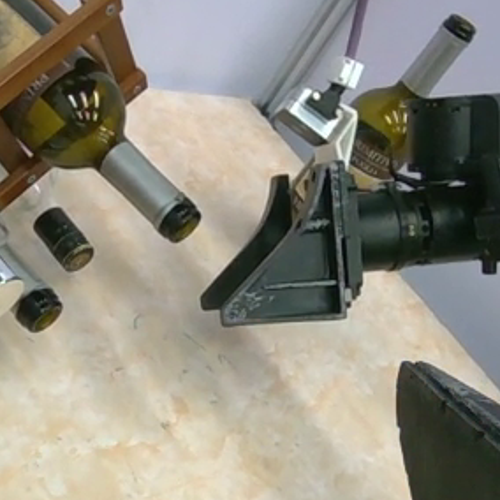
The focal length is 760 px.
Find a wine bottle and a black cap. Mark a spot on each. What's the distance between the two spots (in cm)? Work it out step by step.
Wine bottle: pixel (382, 138), depth ≈ 67.8 cm
Black cap: pixel (55, 227), depth ≈ 60.1 cm
Difference across the image ≈ 29.2 cm
Depth difference = 67.8 - 60.1 = 7.7 cm
Distance = √(difference across the image² + depth difference²) = √(29.2² + 7.7²) = 30.2 cm
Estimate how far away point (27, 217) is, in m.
0.659
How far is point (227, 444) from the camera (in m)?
0.590
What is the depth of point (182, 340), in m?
0.646
